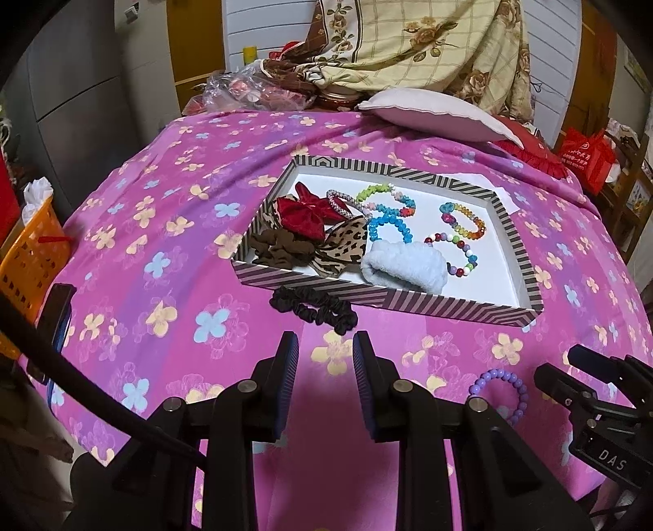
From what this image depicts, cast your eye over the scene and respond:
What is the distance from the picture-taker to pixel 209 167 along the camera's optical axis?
0.420m

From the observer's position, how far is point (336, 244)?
252 millimetres

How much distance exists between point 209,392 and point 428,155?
0.556 m

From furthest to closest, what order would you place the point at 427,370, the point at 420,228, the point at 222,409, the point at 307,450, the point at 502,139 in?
the point at 502,139 > the point at 420,228 > the point at 427,370 > the point at 307,450 > the point at 222,409

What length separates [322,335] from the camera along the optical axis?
0.220 metres

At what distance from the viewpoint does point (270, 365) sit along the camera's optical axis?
9.0 centimetres

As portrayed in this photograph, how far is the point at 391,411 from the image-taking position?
69 millimetres

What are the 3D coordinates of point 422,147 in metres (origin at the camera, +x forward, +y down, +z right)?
(0.477, -0.280, 0.211)

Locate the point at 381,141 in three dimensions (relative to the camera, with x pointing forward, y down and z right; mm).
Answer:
(474, -283, 116)

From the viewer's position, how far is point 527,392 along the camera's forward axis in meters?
0.171

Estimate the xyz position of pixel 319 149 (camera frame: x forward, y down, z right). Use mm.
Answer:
(449, -244, -15)

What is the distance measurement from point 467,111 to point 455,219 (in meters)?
0.347

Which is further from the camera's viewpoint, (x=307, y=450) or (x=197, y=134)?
(x=197, y=134)

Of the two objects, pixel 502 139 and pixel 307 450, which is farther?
pixel 502 139

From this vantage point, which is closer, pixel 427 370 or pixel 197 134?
pixel 427 370

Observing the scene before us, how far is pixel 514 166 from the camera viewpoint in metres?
0.444

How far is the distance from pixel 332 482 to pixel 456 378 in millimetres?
139

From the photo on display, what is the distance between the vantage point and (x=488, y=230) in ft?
1.036

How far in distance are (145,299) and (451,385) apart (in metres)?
0.331

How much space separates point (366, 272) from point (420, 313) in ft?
0.222

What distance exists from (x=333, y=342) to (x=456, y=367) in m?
0.118

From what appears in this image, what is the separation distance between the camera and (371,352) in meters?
0.099

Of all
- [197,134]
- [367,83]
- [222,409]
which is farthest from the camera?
[367,83]
